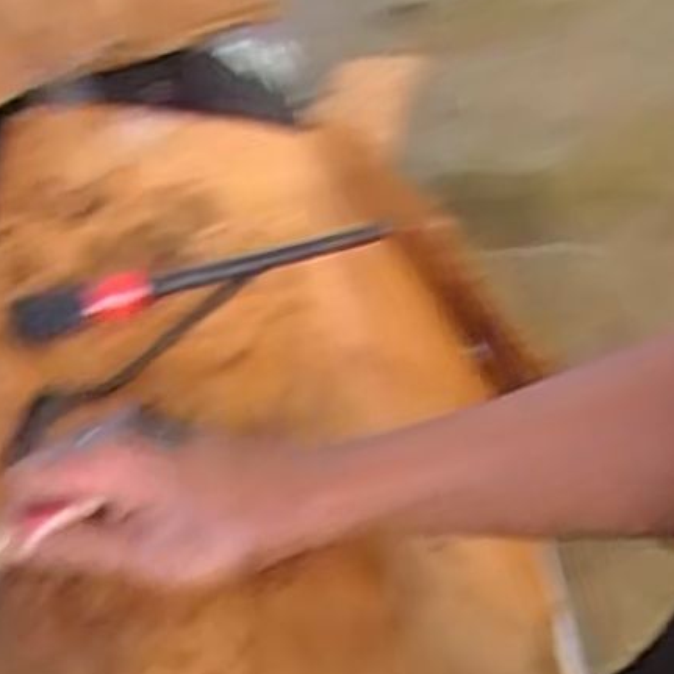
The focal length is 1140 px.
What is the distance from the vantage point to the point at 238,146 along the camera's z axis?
727mm

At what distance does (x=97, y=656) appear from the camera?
1.734 ft

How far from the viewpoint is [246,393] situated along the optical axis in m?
0.630

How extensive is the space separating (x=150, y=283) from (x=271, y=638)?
0.209 metres

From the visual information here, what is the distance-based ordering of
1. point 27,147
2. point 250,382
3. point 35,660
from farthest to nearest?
point 27,147 > point 250,382 > point 35,660

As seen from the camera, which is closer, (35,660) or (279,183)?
(35,660)

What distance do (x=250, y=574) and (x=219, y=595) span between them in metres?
0.018

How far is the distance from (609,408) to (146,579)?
0.740ft

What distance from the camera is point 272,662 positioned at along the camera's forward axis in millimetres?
533

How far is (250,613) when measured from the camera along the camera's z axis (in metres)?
0.541

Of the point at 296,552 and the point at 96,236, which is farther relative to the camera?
the point at 96,236

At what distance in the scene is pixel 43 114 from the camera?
717mm

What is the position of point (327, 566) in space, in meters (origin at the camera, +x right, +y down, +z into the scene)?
(-0.005, 0.108, 0.548)

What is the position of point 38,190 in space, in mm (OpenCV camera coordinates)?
(-187, -92, 698)

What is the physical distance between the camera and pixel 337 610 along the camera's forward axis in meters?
0.546

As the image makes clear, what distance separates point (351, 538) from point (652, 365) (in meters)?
0.159

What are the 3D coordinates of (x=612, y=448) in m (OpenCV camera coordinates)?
(0.123, 0.050, 0.543)

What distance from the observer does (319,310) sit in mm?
677

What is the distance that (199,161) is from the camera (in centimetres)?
71.2

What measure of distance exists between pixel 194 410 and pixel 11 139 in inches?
9.20

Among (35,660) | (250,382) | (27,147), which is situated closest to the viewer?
(35,660)

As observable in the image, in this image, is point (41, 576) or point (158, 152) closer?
point (41, 576)

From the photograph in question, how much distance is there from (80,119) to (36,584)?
32.1cm
